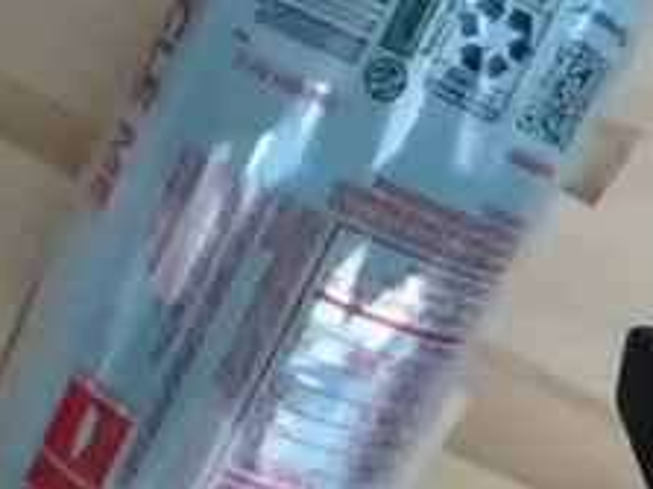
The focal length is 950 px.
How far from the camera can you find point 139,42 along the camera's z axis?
0.560ft

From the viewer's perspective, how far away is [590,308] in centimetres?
19.7

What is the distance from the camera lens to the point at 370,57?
10.5cm

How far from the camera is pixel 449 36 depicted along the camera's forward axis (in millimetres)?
105

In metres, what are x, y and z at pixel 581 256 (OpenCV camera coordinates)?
(0.050, 0.002, 0.194)

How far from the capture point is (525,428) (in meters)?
0.202

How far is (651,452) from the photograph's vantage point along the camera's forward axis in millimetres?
105

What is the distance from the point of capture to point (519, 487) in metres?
0.205

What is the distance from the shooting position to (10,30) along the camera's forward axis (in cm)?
16.7

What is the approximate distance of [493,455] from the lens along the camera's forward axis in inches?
7.95

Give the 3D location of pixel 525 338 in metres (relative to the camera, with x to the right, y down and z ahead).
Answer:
(0.039, 0.019, 0.197)
